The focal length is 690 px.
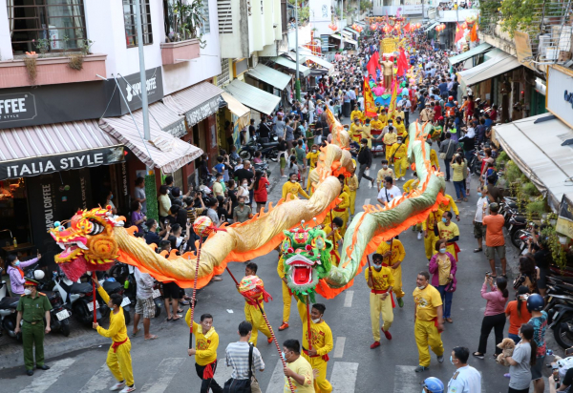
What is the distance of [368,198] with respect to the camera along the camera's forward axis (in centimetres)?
1972

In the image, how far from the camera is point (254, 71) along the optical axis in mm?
31469

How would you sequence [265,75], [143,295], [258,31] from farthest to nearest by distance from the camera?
1. [265,75]
2. [258,31]
3. [143,295]

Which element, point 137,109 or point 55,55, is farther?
point 137,109

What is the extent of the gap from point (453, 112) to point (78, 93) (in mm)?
18707

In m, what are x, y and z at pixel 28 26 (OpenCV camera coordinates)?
(-5.39, -3.56, 14.39)

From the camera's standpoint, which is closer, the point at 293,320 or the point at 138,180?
the point at 293,320

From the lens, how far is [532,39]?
741 inches

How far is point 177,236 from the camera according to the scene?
1295cm

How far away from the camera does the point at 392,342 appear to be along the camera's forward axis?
10773mm

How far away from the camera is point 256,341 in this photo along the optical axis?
34.6ft

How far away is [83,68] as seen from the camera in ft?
44.0

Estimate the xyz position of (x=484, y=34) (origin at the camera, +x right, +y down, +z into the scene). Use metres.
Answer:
(9.59, -7.83, 33.38)

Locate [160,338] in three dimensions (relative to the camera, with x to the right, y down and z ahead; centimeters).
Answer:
(-205, 232, 1127)

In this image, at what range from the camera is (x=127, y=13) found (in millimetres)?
15477

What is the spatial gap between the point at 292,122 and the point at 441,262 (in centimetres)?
1683

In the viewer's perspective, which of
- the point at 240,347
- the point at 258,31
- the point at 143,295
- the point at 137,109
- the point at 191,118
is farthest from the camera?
the point at 258,31

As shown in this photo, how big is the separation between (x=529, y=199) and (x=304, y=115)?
783 inches

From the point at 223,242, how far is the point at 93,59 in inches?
237

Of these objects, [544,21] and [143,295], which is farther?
[544,21]

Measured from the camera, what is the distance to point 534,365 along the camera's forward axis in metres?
8.35

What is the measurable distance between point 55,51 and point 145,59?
114 inches

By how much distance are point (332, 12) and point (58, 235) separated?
67.4 meters
